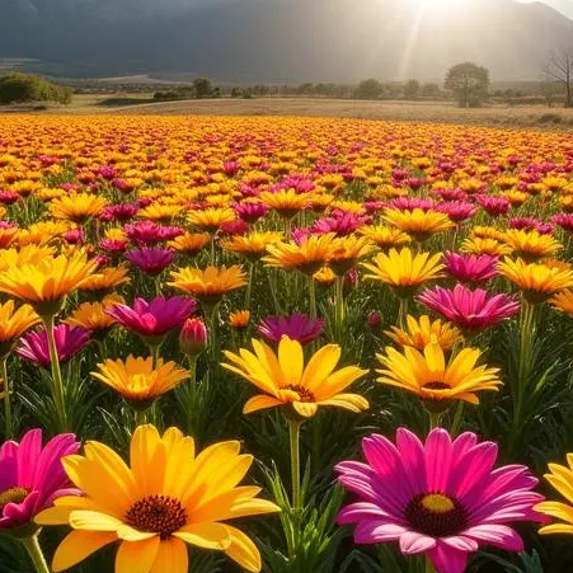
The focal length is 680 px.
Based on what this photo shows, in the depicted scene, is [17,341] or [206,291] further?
[206,291]

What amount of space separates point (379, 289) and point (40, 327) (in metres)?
2.12

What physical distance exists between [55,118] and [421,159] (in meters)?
20.4

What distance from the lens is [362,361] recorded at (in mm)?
3131

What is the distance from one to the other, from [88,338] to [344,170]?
5.67 metres

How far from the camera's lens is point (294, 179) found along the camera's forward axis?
18.4 ft

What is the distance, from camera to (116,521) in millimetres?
1132

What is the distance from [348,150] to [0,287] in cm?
886

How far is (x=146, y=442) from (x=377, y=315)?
7.09 feet

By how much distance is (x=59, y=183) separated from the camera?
7.48 m

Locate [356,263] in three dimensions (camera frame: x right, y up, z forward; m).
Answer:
(0.35, 0.13, 3.40)

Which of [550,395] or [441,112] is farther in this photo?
[441,112]

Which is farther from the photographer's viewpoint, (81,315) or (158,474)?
(81,315)

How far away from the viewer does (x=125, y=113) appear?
3422 cm

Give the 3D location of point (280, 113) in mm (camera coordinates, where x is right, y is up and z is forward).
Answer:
(-337, 9061, 34264)

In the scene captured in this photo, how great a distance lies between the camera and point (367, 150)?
10223 millimetres

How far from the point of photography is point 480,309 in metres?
2.37

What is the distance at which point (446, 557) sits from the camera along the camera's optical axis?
1.13 m

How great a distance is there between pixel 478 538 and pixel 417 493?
224 millimetres

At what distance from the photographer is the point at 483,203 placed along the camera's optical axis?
191 inches

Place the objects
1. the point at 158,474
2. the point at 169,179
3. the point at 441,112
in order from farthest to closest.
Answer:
the point at 441,112 > the point at 169,179 > the point at 158,474

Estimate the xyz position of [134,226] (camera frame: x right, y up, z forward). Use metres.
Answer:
(-0.90, 0.37, 3.96)

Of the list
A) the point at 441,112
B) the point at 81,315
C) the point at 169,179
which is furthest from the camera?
the point at 441,112
